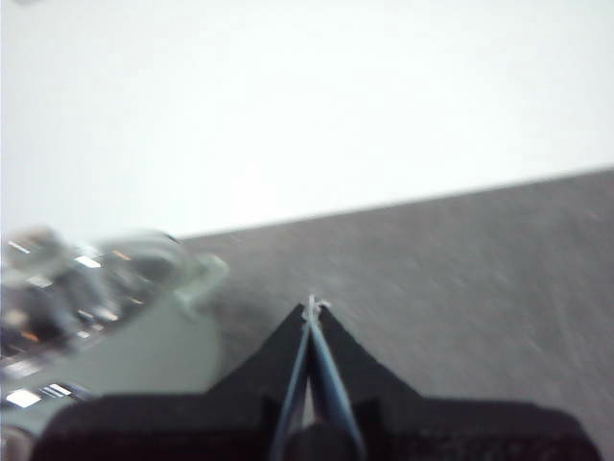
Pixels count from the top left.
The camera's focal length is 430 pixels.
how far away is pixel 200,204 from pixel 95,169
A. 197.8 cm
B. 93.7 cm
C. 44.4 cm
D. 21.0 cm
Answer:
D. 21.0 cm
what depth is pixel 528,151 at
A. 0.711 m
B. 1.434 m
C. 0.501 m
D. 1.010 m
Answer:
A. 0.711 m
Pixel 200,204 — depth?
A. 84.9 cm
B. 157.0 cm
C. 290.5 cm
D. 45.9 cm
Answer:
A. 84.9 cm
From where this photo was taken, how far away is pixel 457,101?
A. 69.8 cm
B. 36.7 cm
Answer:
A. 69.8 cm
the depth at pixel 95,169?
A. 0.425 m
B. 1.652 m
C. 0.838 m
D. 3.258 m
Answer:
C. 0.838 m
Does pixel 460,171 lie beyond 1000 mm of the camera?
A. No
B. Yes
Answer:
A. No
